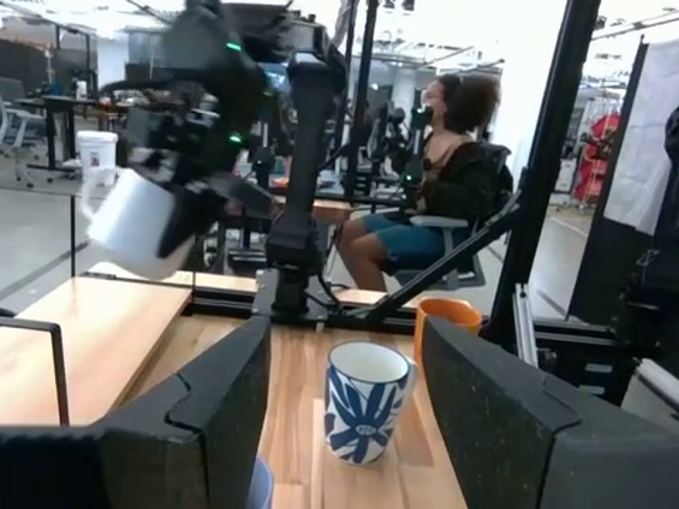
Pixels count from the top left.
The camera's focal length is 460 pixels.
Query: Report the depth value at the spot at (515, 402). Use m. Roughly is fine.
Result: 0.07
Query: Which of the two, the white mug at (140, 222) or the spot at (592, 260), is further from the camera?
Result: spot at (592, 260)
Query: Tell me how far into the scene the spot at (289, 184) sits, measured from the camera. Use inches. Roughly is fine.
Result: 28
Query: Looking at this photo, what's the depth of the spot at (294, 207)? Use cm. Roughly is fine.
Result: 72
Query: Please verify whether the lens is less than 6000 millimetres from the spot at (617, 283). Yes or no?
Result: yes
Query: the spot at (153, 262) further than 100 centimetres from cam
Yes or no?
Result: no
